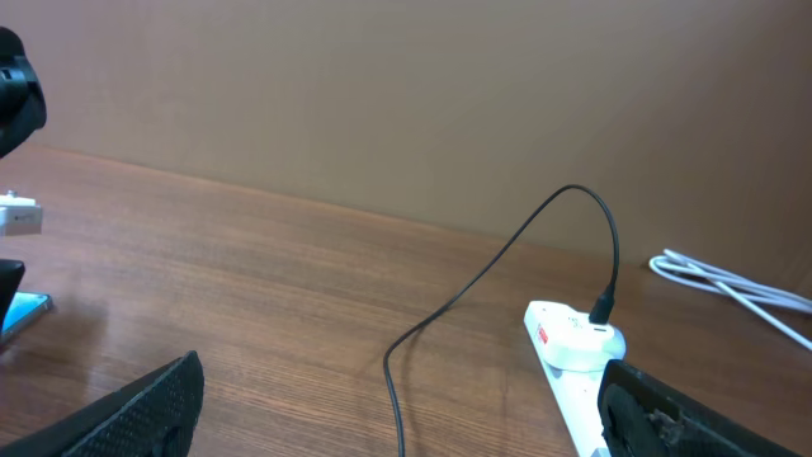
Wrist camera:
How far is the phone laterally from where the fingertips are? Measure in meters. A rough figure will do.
left 0.32 metres
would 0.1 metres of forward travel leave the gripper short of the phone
yes
